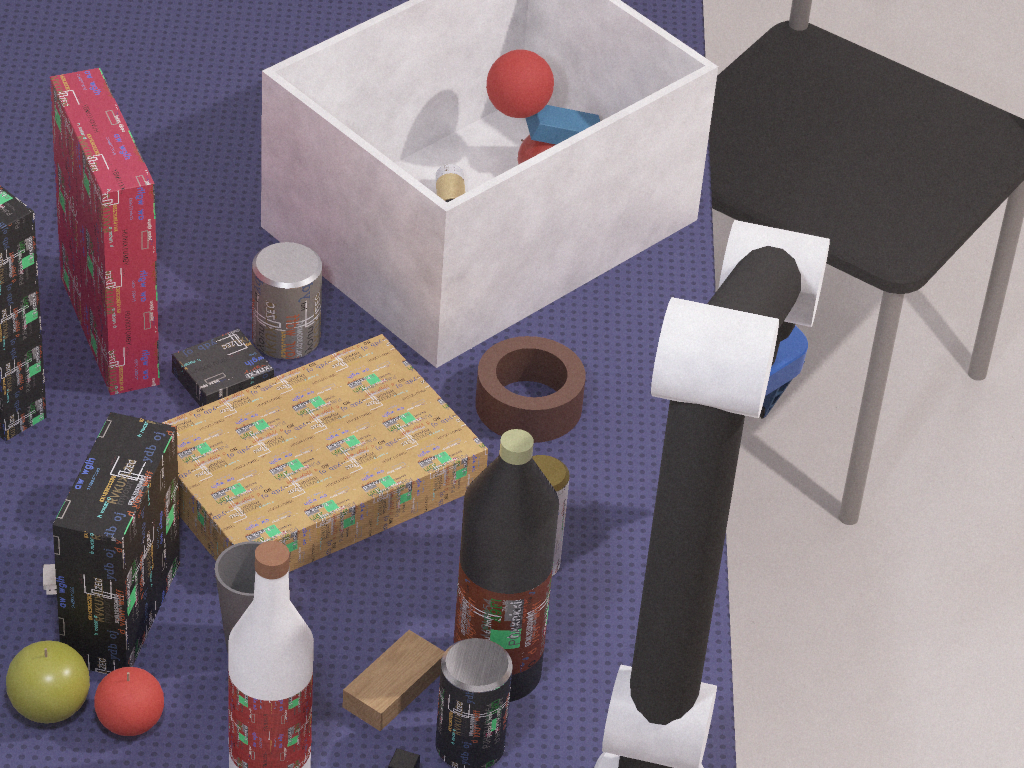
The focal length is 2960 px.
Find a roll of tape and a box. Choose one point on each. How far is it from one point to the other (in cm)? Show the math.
Roll of tape: at (533, 367), depth ≈ 317.7 cm
Box: at (322, 455), depth ≈ 300.9 cm
Gap across the image ≈ 23.4 cm
Depth gap = 317.7 − 300.9 = 16.8 cm
Distance = √(gap across the image² + depth gap²) = √(23.4² + 16.8²) = 28.8 cm
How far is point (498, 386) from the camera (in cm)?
311.1
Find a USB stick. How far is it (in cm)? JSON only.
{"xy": [49, 580], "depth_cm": 292.5}
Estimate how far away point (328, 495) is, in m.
2.968
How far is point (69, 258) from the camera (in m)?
3.189
